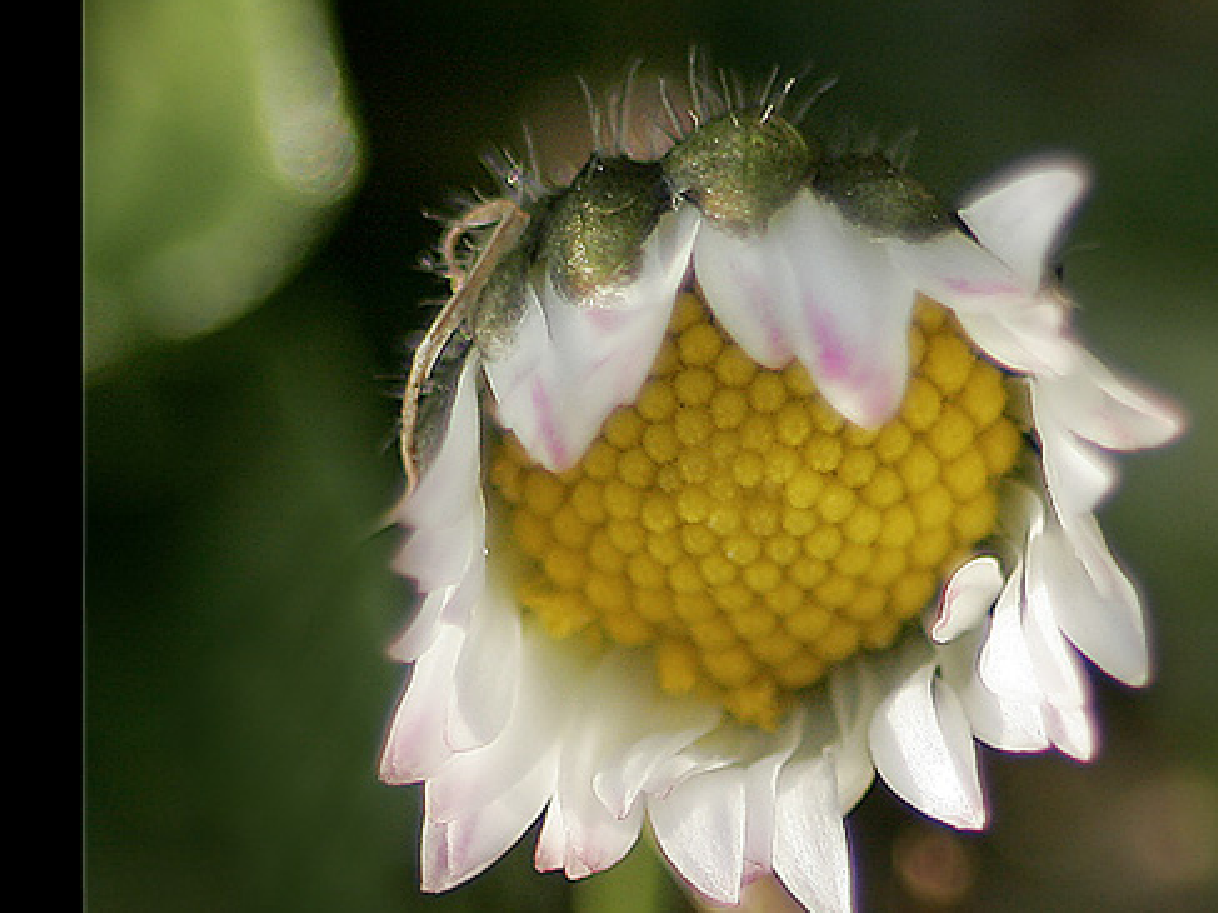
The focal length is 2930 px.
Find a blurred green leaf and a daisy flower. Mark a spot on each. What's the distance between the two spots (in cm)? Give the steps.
Blurred green leaf: at (201, 56), depth ≈ 5.2 cm
Daisy flower: at (749, 511), depth ≈ 4.2 cm
Difference across the image ≈ 1.3 cm
Depth difference = 5.2 - 4.2 = 1.0 cm
Distance = √(difference across the image² + depth difference²) = √(1.3² + 1.0²) = 1.6 cm
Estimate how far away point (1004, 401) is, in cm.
4.2
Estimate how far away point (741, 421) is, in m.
0.042
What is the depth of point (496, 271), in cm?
4.0
